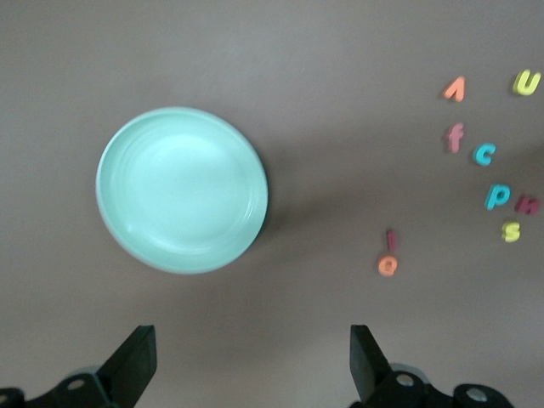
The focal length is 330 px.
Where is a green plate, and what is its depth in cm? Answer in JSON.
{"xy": [182, 191], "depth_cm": 40.2}
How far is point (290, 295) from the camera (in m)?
0.46
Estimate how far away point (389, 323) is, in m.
0.48
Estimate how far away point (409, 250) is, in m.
0.44
